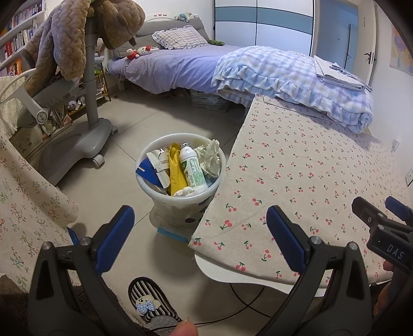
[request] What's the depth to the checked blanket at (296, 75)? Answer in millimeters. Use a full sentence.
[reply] The checked blanket at (296, 75) is at a depth of 440 millimeters.
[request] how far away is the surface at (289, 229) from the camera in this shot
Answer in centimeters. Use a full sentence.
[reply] In this image, the depth of the surface at (289, 229) is roughly 7.6 centimeters.
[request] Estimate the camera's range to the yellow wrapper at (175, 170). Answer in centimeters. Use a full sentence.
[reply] The camera is separated from the yellow wrapper at (175, 170) by 29.9 centimeters.
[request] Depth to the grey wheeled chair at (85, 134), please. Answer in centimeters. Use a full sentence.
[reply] Along the camera's viewing axis, the grey wheeled chair at (85, 134) is 74.9 centimeters out.
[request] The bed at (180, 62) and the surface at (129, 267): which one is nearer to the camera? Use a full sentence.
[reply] Comparing the bed at (180, 62) and the surface at (129, 267), the smaller distance from the camera belongs to the surface at (129, 267).
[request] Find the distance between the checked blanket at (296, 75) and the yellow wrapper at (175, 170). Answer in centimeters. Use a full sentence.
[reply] Measured point to point, the checked blanket at (296, 75) and the yellow wrapper at (175, 170) are 54.3 centimeters apart.
